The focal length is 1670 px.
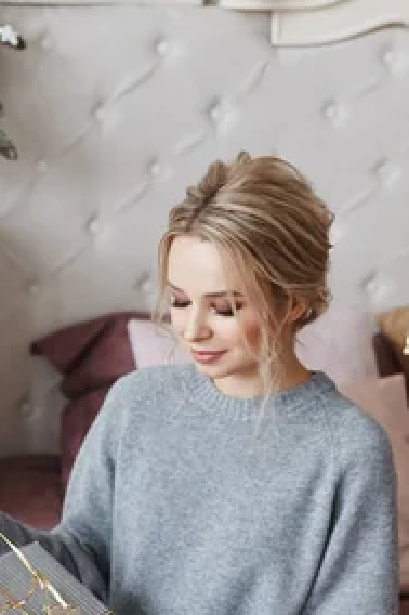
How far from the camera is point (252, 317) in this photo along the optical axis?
172 centimetres

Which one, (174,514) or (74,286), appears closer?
(174,514)

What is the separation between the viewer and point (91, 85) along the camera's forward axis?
2647 mm

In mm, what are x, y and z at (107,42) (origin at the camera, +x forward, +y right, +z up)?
(2633, -154, 419)

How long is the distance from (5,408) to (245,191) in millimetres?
1135

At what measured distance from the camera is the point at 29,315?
107 inches

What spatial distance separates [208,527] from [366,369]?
81cm

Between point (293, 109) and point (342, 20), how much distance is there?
167 mm

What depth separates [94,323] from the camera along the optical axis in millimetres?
2689

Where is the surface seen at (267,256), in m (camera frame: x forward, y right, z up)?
(1.69, 0.06, 0.05)

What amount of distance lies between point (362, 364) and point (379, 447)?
2.59 feet

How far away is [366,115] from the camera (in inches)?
110

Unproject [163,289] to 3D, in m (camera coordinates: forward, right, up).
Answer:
(1.76, -0.04, 0.02)

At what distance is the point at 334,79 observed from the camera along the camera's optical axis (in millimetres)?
2756

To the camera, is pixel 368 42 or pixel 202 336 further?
pixel 368 42

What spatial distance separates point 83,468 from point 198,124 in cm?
95

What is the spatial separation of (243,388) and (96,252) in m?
0.95

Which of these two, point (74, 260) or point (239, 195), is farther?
point (74, 260)

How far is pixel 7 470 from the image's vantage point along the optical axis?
8.75 feet

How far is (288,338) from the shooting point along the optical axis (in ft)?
5.86

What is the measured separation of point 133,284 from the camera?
108 inches
